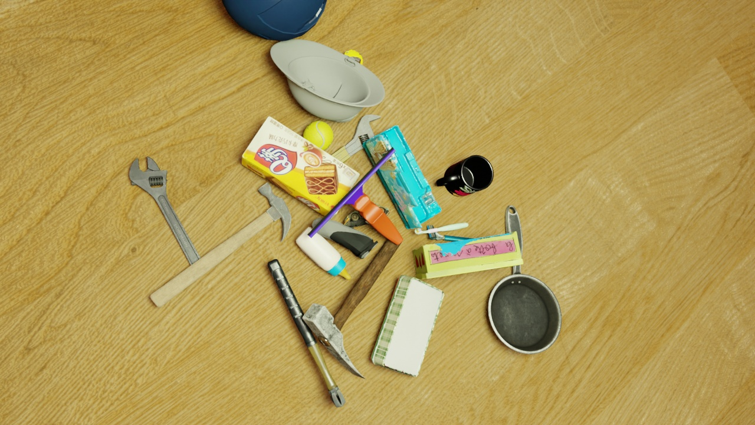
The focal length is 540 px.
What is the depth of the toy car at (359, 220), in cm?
121.5
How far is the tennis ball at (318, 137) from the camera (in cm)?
119.4
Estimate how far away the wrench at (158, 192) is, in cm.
111.1
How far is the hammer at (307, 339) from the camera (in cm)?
112.3
